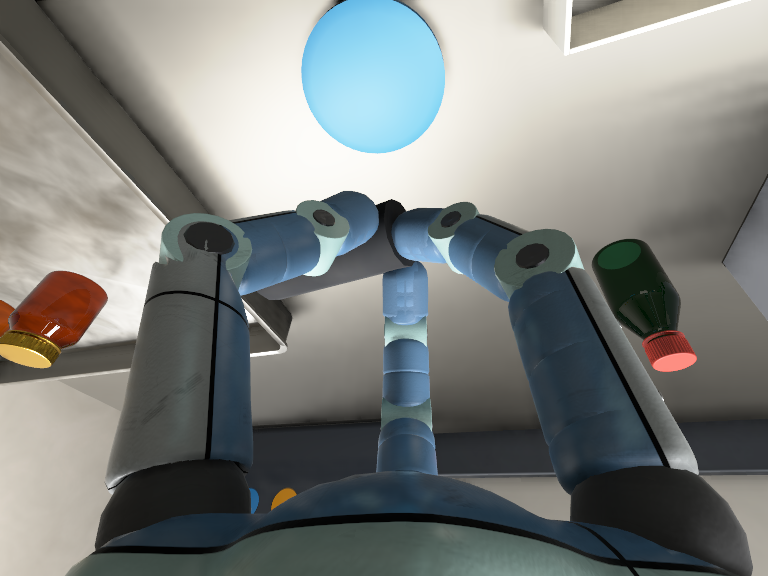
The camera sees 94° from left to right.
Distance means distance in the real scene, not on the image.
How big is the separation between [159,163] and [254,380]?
462 mm

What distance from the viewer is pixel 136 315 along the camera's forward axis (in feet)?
1.759

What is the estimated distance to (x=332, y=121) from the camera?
11.51 inches

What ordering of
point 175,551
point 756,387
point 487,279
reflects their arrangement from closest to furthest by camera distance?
point 175,551, point 487,279, point 756,387

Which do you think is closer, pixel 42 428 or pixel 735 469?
pixel 735 469

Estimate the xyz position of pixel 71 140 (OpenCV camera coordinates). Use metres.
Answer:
(-0.283, -0.134, 0.327)

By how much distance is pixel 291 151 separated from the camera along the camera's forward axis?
325 millimetres

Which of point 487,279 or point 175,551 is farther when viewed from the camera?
point 487,279

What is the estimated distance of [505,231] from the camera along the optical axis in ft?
0.300

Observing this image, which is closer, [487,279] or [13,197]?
[487,279]

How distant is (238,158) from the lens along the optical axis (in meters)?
0.334

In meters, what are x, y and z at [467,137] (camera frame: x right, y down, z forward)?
(0.071, -0.128, 0.305)

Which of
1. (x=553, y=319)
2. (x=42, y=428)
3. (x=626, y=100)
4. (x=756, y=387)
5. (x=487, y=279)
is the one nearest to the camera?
(x=553, y=319)

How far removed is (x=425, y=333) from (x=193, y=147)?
30.6cm

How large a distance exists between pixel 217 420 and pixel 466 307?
0.445 meters

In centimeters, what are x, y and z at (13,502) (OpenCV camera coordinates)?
(-225.9, 130.8, 219.6)

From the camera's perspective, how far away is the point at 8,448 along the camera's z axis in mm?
2212

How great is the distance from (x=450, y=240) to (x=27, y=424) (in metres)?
3.323

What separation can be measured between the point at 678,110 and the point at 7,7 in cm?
47.5

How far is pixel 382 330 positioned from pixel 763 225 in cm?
42.0

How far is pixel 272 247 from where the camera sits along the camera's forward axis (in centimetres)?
8.6

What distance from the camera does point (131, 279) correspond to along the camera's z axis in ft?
1.551

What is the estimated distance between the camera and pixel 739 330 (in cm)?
47.8
